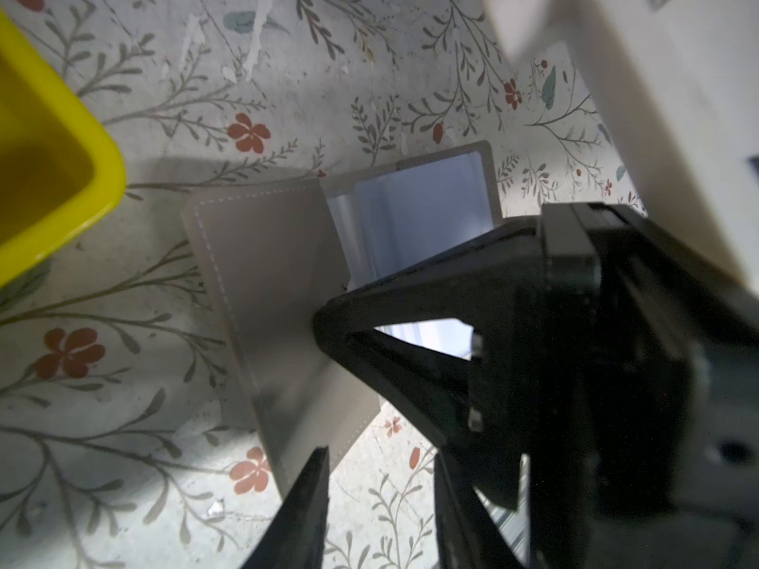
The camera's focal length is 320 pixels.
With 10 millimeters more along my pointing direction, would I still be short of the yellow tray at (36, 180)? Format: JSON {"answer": true}
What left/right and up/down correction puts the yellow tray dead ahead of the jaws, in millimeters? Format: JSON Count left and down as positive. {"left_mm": 94, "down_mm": -72}
